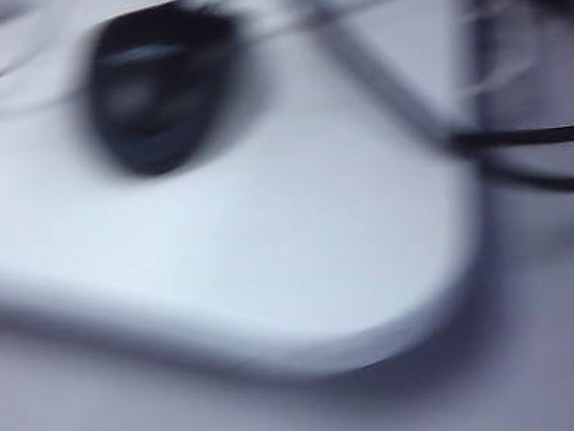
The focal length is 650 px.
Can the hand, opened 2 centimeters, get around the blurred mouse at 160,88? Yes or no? No.
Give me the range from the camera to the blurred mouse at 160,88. 234 millimeters.
